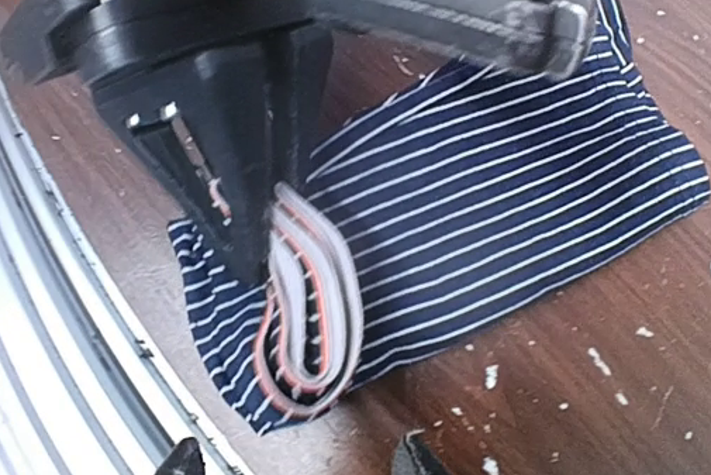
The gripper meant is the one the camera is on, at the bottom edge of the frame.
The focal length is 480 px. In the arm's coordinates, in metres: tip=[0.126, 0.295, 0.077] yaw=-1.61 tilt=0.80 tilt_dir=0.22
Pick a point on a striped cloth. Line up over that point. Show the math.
Striped cloth: at (483, 189)
Where the gripper would land: (349, 425)
Error right in the picture: about 0.055 m
Error up in the picture: about 0.080 m
Picture right, in the arm's axes = (cos(yaw), sin(yaw)) = (cos(-1.61), sin(-1.61)) = (-0.039, -0.999)
Picture up, in the arm's axes = (-sin(yaw), cos(yaw)) = (0.999, -0.039)
Move = error right * picture right + error up * picture up = 0.055 * (-0.039, -0.999) + 0.080 * (0.999, -0.039) = (0.078, -0.058) m
Target = tip + move = (0.126, 0.295) + (0.078, -0.058) = (0.204, 0.237) m
Length of the move = sqrt(0.078^2 + (-0.058)^2) = 0.097 m
Already lined up (within 0.02 m)? 0.097 >= 0.02, so no
